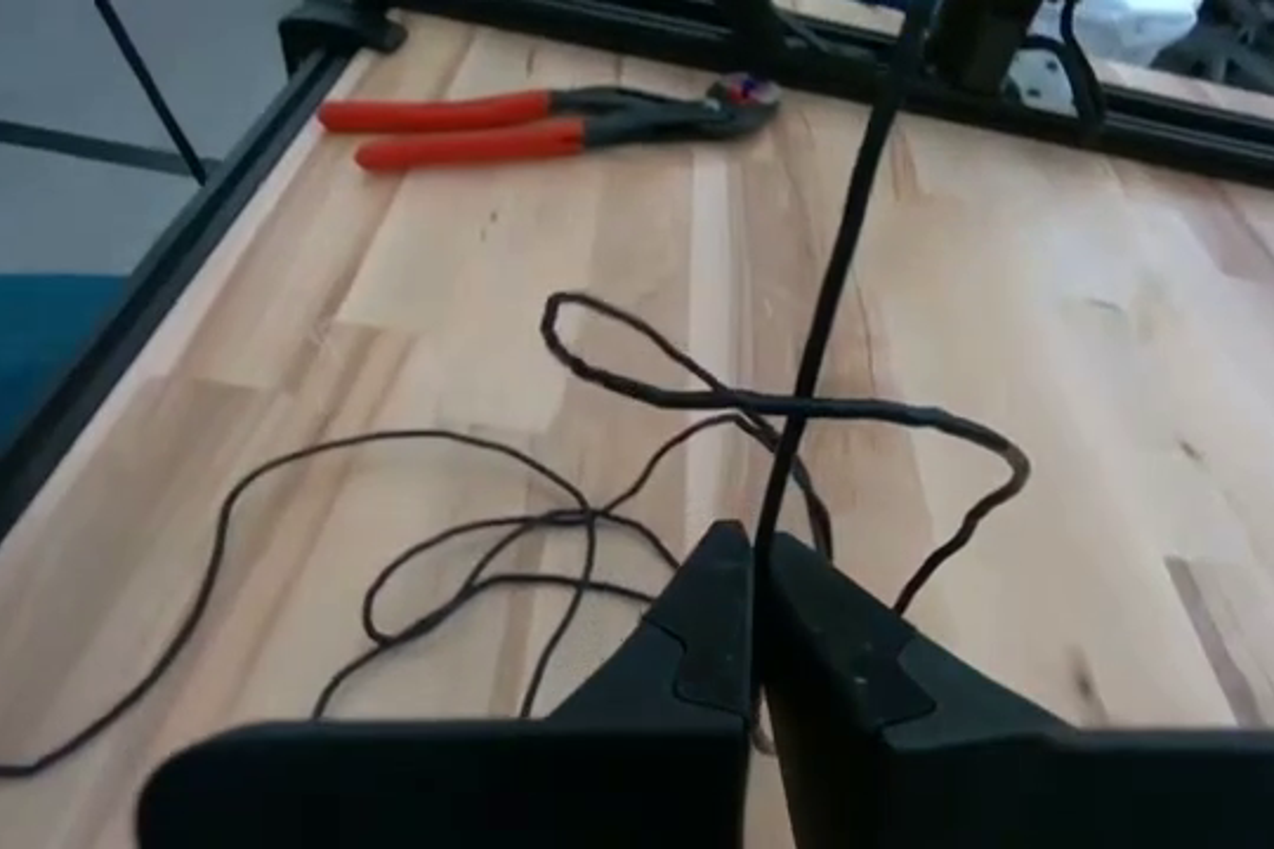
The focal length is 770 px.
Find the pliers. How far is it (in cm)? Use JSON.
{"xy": [468, 130], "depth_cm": 36.9}
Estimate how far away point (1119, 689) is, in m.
0.237
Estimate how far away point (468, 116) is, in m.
0.365
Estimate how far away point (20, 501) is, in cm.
20.8
